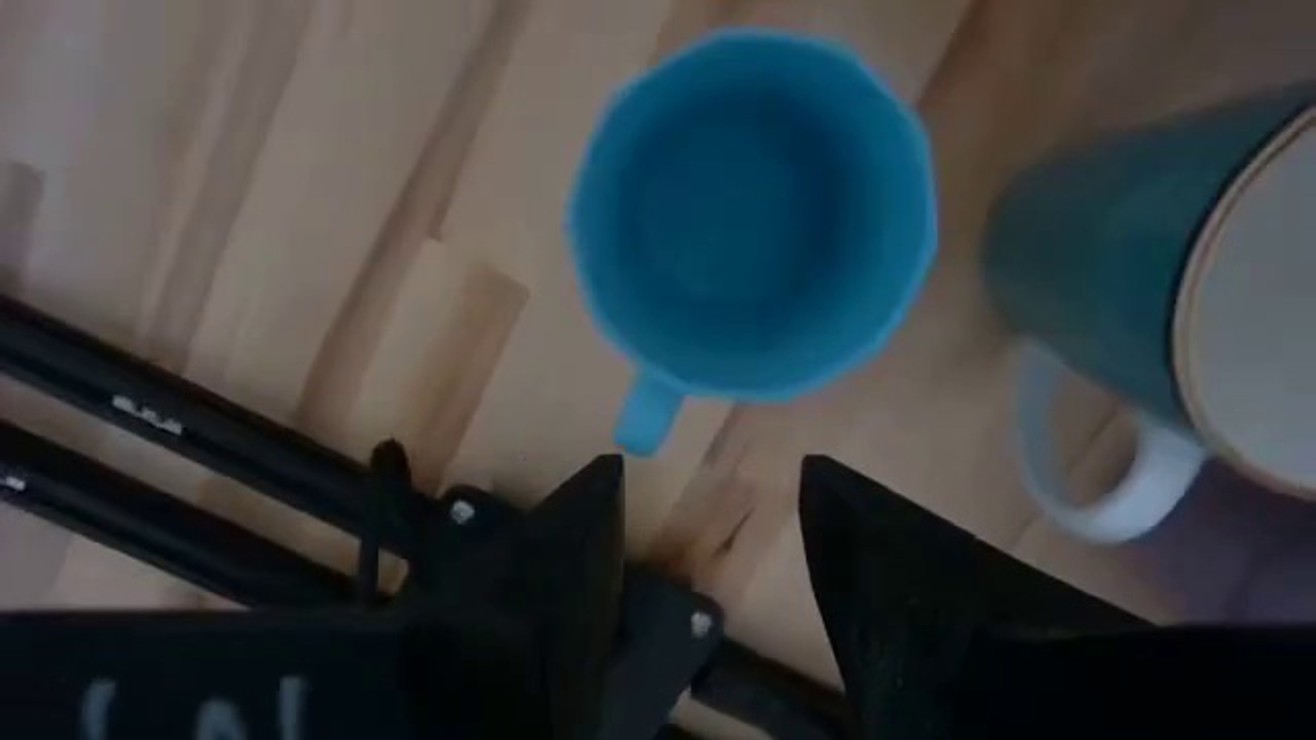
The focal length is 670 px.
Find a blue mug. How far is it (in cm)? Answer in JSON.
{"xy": [751, 218], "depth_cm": 24.6}
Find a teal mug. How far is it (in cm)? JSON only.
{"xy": [1148, 233], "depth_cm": 15.3}
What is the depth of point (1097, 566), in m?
0.290
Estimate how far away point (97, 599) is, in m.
0.289
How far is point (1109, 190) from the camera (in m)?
0.178
